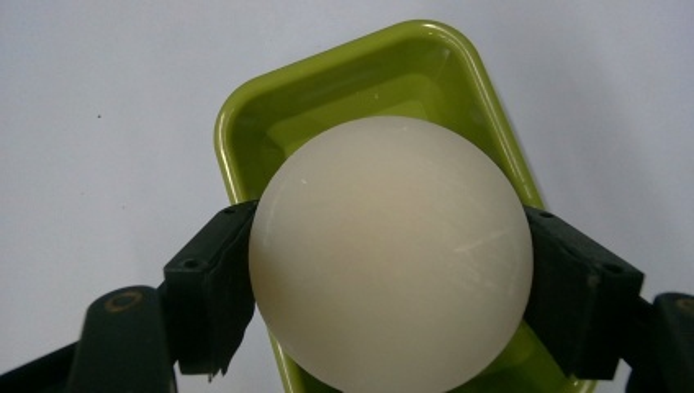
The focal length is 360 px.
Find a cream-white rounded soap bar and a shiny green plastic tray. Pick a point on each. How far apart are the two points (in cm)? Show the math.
Cream-white rounded soap bar: at (392, 249), depth ≈ 7.1 cm
Shiny green plastic tray: at (406, 71), depth ≈ 12.8 cm
Offset in the image plane ≈ 5.7 cm
Depth offset = 12.8 - 7.1 = 5.7 cm
Total distance = sqrt(offset in the image plane^2 + depth offset^2) = sqrt(5.7^2 + 5.7^2) = 8.1 cm
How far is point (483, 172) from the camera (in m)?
0.074
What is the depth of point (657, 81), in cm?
13.8
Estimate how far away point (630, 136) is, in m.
0.136
